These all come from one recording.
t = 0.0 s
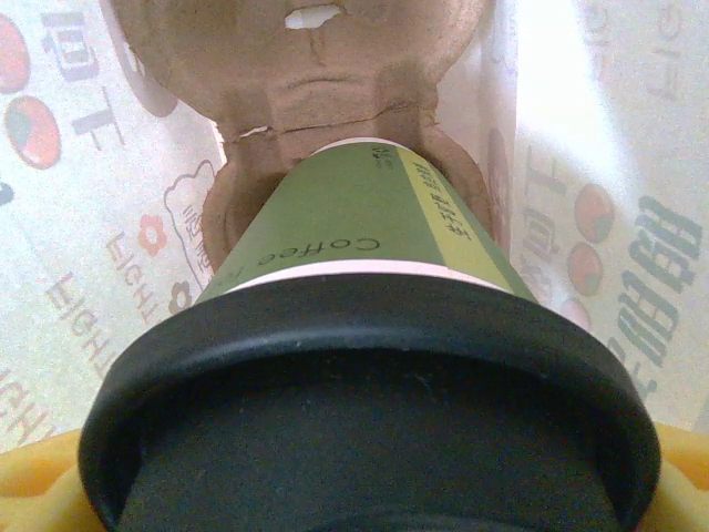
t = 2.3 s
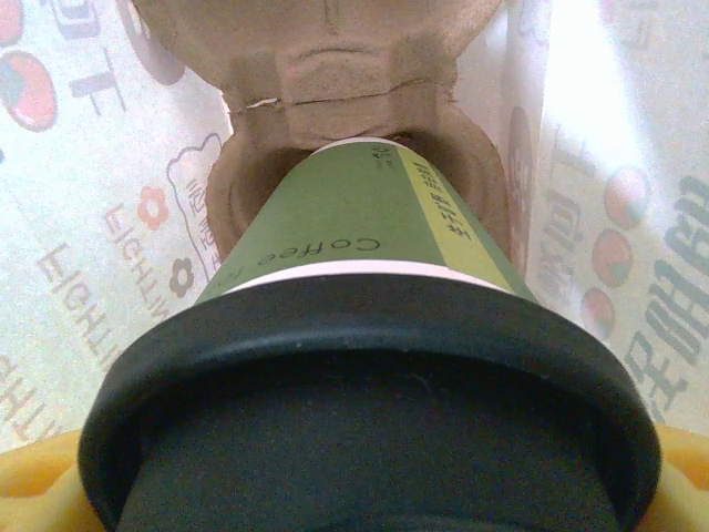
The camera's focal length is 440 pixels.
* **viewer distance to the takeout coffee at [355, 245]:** 8 centimetres
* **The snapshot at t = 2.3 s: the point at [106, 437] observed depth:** 6 centimetres
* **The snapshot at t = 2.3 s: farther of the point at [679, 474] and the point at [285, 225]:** The point at [285, 225]
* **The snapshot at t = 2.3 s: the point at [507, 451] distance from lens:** 5 centimetres
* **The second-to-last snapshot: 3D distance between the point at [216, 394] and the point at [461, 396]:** 4 centimetres
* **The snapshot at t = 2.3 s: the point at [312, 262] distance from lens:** 7 centimetres
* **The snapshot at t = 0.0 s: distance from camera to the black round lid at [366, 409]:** 6 centimetres
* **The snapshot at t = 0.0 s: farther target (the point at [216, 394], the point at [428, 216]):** The point at [428, 216]
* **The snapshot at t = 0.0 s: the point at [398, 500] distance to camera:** 5 centimetres
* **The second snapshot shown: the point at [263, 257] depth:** 8 centimetres
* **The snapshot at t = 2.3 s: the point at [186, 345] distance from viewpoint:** 6 centimetres
